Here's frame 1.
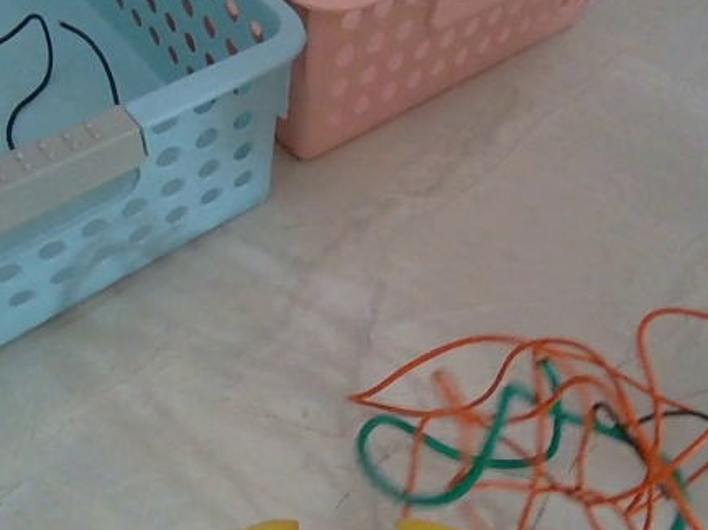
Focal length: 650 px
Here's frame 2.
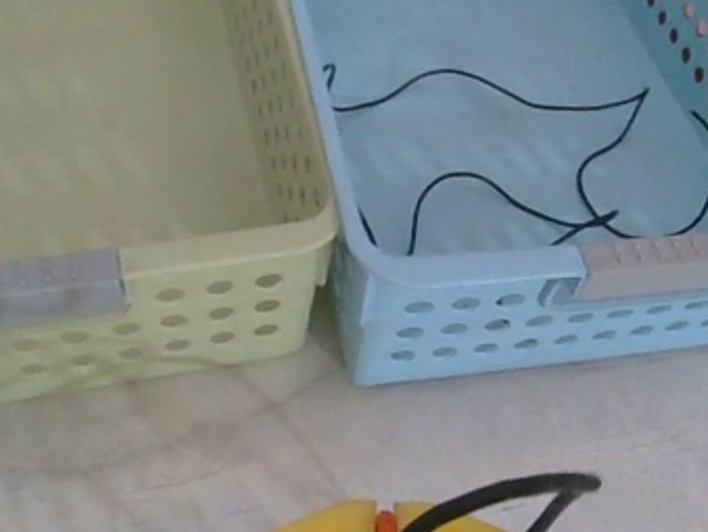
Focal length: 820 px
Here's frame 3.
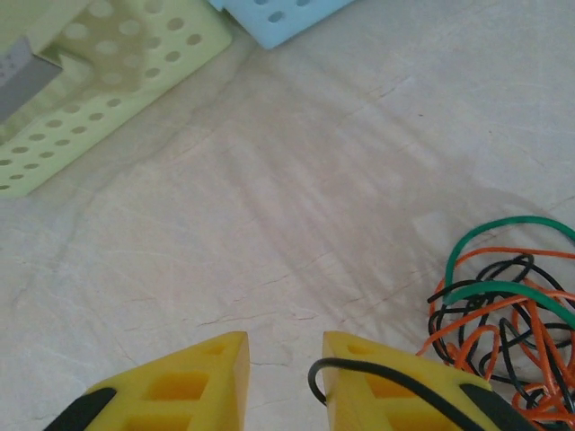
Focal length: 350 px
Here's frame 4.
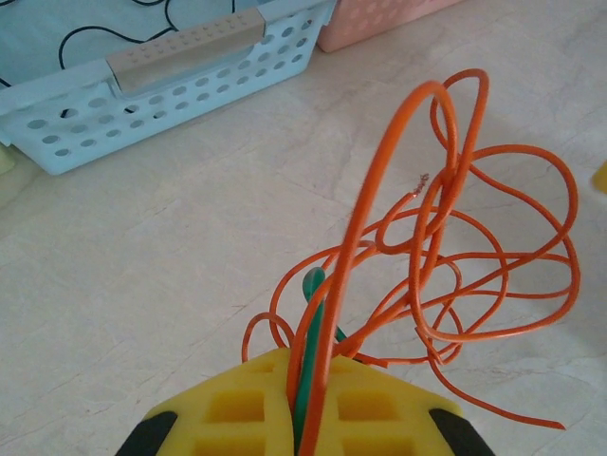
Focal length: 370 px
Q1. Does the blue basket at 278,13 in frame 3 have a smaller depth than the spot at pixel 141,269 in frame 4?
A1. yes

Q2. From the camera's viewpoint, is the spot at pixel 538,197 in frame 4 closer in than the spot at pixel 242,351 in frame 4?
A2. no

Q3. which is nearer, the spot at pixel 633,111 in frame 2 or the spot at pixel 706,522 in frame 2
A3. the spot at pixel 706,522 in frame 2

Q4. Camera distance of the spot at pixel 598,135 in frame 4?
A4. 12.5 inches

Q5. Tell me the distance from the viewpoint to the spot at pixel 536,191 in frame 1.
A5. 11.4 inches

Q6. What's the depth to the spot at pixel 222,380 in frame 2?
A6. 11.4 inches

